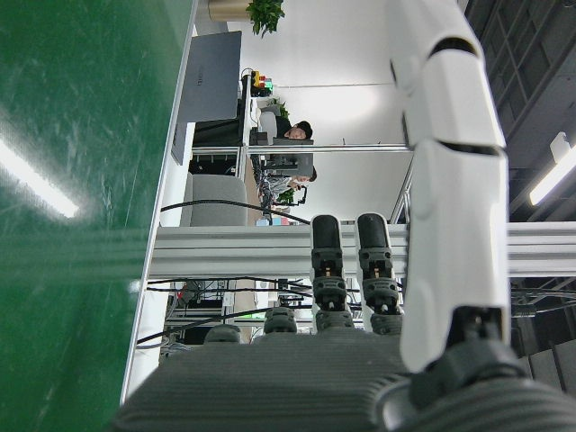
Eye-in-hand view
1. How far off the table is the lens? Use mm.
129 millimetres
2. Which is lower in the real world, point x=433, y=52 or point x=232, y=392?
point x=232, y=392
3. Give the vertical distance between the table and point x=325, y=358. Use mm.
137 millimetres
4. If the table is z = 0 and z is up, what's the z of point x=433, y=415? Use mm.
155 millimetres
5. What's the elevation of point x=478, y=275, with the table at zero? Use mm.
165 millimetres
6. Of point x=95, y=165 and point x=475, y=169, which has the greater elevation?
point x=475, y=169
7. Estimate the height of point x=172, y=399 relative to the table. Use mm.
102 millimetres
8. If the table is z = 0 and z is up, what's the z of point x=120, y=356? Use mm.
0 millimetres
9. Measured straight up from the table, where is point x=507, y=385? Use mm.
168 millimetres
